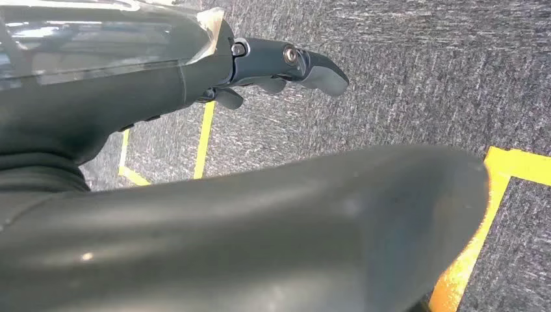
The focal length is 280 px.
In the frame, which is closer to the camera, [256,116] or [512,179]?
[512,179]

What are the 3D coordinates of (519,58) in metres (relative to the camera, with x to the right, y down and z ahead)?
(0.333, -0.137, 0.380)

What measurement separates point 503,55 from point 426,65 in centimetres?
9.7

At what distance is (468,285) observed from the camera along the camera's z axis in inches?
16.64

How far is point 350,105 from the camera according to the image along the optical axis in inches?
20.12

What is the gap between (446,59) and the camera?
0.426 m

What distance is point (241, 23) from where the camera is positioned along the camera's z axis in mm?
644

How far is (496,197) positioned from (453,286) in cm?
15.3

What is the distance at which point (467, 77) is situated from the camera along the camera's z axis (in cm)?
41.2

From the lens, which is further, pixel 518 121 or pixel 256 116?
pixel 256 116

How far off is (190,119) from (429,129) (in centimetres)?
62.8

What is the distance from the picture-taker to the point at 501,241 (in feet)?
1.310

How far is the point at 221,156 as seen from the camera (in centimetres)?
70.0

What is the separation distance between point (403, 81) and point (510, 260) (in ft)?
1.008

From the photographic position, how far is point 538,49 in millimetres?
370

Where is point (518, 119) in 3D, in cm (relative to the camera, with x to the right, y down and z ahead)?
(33.5, -5.4, 38.3)

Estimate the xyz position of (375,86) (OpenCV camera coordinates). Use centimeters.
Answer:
(17.2, -12.6, 48.6)

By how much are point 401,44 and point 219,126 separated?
43.8 centimetres

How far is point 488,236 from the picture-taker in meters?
0.407

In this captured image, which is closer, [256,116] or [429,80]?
[429,80]

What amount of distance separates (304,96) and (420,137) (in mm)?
230
